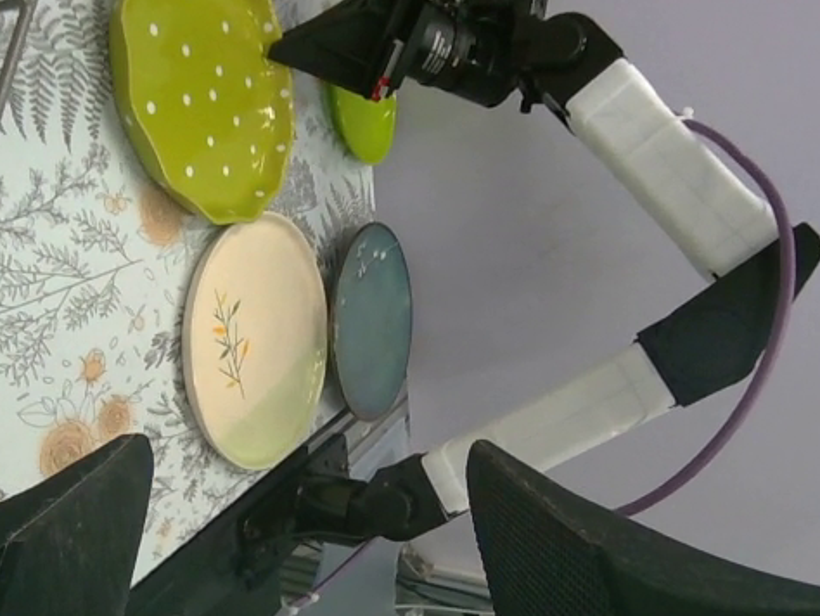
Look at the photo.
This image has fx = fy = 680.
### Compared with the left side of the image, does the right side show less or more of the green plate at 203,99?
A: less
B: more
A

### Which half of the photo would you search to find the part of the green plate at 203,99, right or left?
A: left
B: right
A

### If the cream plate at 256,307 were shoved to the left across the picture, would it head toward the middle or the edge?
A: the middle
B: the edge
B

